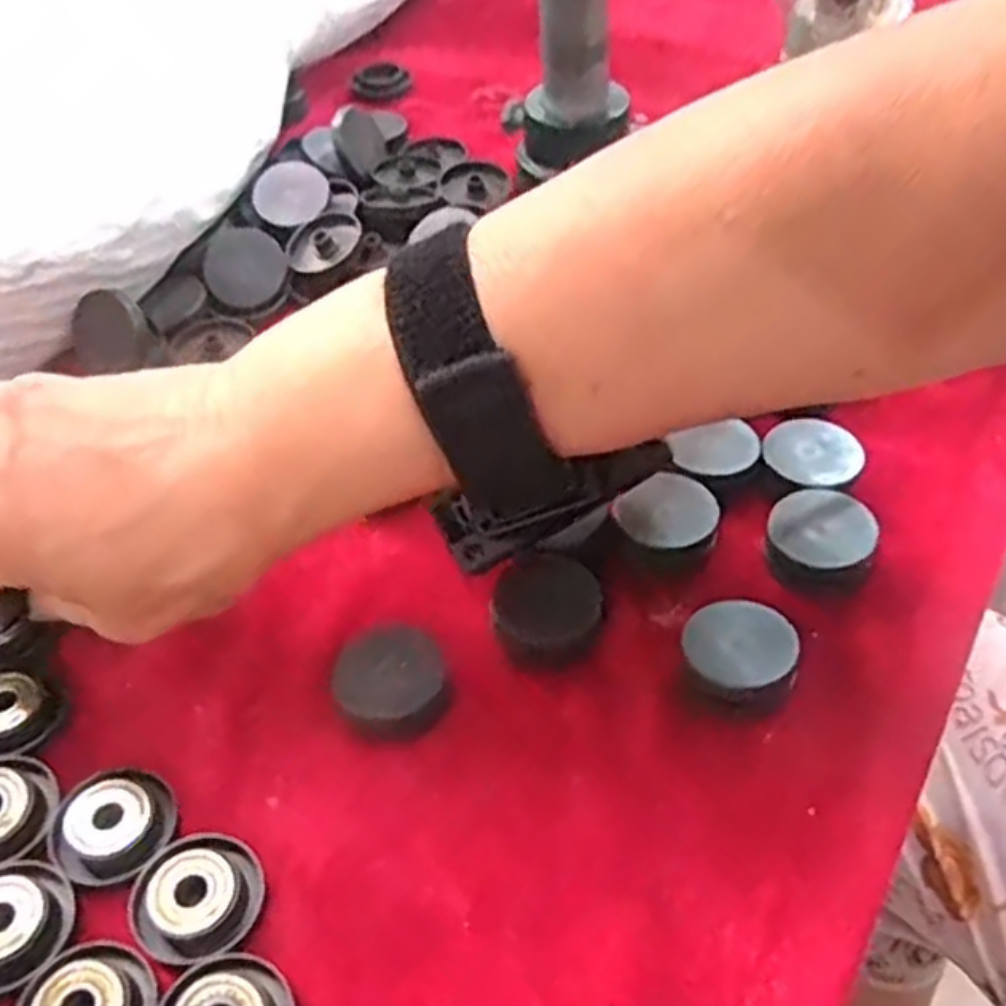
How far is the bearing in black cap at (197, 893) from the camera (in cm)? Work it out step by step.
Opposite edges: (130, 900), (265, 900)
Physical span: about 3.4 cm
Apparent span = 265 - 130 = 135 px
Focal length: about 960 px
Depth = focal length * physical span / apparent span = 960 * 3.4 / 135 = 24.2 cm
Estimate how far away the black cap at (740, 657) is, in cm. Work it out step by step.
Opposite edges: (681, 654), (801, 654)
Physical span: about 3.4 cm
Apparent span = 801 - 681 = 120 px
Depth = focal length * physical span / apparent span = 960 * 3.4 / 120 = 27.2 cm
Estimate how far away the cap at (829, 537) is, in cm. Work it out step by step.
Opposite edges: (765, 537), (880, 537)
Physical span: about 3.6 cm
Apparent span = 880 - 765 = 115 px
Depth = focal length * physical span / apparent span = 960 * 3.6 / 115 = 30.1 cm
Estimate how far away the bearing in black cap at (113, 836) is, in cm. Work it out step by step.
Opposite edges: (51, 829), (176, 829)
Physical span: about 3.3 cm
Apparent span = 176 - 51 = 125 px
Depth = focal length * physical span / apparent span = 960 * 3.3 / 125 = 25.3 cm
